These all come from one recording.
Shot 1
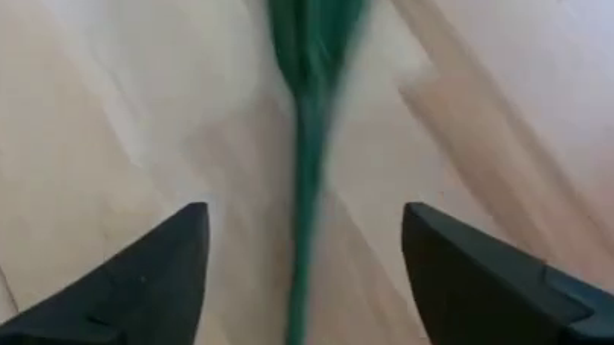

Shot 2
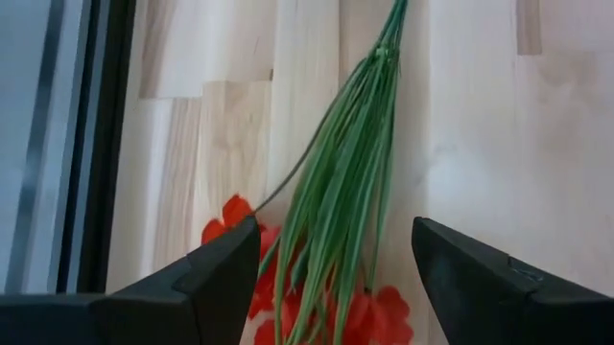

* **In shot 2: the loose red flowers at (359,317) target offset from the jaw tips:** 1 centimeter right, 5 centimeters down and 1 centimeter forward
